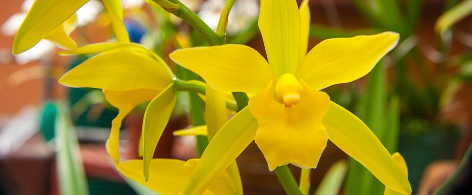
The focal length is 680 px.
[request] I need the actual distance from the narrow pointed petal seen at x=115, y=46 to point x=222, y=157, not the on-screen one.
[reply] about 58 mm
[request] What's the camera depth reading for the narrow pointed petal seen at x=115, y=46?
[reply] about 255 mm
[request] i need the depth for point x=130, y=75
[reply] about 259 mm
